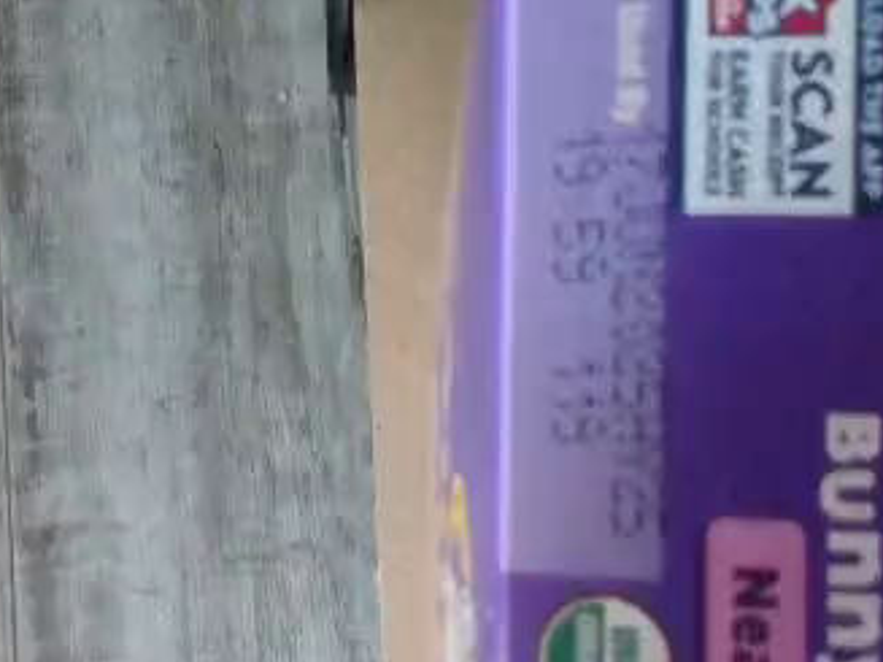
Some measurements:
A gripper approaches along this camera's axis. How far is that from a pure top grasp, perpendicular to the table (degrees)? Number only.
5
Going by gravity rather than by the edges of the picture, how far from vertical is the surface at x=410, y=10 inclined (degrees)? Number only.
86
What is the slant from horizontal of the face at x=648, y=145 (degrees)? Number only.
6
